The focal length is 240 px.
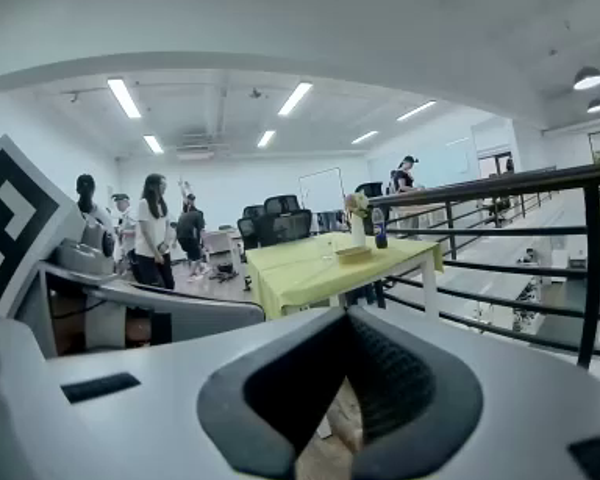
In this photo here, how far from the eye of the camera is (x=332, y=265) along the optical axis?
1084 millimetres

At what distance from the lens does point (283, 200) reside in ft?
6.506

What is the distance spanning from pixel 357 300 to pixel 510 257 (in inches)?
91.71

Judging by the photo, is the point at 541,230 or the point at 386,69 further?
the point at 386,69

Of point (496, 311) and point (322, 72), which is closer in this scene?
point (322, 72)

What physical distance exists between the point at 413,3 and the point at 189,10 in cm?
242.0

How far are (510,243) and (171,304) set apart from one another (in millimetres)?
3822

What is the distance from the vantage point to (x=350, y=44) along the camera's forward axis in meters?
1.577

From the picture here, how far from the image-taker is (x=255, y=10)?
1.291 meters

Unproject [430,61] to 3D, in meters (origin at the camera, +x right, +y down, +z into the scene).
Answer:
(1.408, -1.964, 1.888)

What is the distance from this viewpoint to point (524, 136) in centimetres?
324.4

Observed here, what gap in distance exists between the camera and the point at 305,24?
1.425 m

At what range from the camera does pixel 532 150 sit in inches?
130.70

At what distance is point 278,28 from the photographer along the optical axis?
54.19 inches

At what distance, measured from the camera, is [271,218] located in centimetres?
197.2

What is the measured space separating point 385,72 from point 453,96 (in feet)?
4.037

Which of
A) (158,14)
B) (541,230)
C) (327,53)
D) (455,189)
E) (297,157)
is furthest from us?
(297,157)

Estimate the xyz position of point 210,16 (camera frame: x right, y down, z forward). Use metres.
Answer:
(-0.725, -1.523, 1.211)

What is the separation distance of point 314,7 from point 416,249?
2094mm

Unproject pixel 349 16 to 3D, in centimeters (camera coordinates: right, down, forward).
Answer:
(36.5, -199.4, 151.2)

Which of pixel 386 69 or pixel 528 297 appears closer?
pixel 386 69

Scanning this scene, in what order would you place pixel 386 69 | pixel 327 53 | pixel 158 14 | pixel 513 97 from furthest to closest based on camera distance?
1. pixel 513 97
2. pixel 386 69
3. pixel 327 53
4. pixel 158 14

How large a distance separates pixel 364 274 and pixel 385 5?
266.9 centimetres
